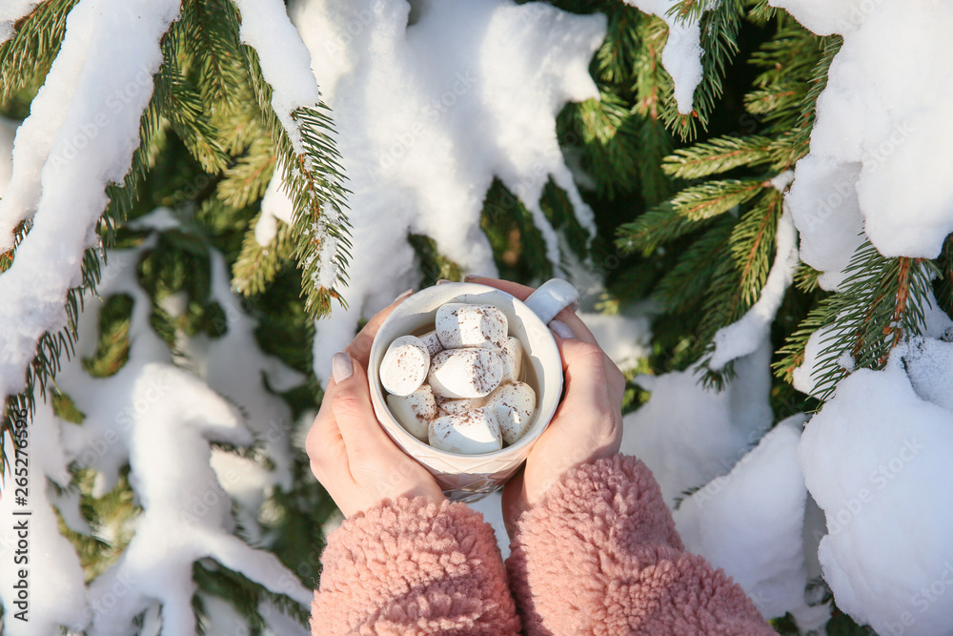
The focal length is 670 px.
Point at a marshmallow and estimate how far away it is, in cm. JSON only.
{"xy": [465, 372], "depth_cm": 33.3}
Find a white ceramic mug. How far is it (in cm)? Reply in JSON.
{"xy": [534, 374], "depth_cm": 36.1}
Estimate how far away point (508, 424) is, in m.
0.332
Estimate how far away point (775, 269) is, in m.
0.388
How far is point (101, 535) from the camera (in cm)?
43.5
